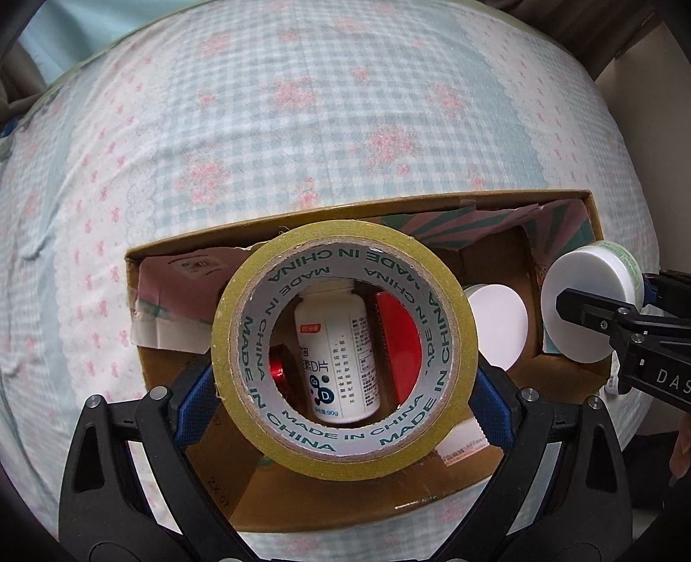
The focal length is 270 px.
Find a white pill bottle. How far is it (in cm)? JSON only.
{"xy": [332, 327], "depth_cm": 15.7}
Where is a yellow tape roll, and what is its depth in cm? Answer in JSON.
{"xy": [375, 254], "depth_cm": 9.7}
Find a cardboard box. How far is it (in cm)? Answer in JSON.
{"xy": [226, 457], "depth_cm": 12.7}
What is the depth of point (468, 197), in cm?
12.2
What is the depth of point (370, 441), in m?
0.08
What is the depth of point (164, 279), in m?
0.12
